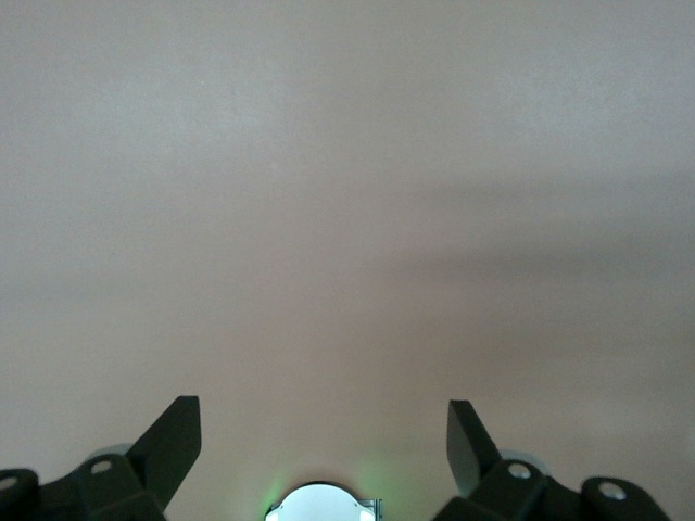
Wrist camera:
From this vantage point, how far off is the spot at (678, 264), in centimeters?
60.3 cm
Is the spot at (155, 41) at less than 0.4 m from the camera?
No
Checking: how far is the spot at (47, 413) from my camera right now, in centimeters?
65.7 cm
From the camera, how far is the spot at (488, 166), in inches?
22.4 in
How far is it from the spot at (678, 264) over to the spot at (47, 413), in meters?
0.981 m
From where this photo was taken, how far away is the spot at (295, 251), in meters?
0.596 m
